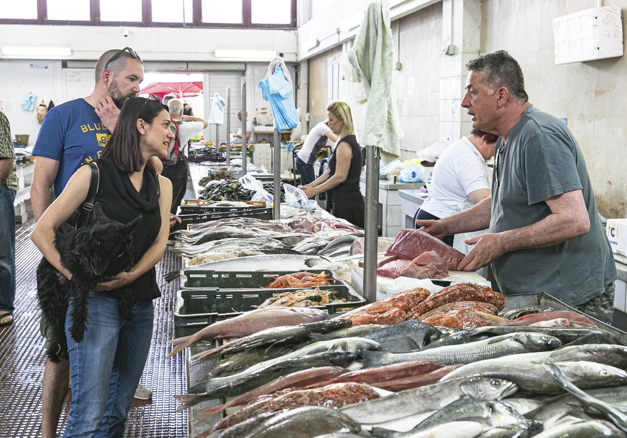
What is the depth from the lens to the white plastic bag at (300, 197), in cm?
630.5
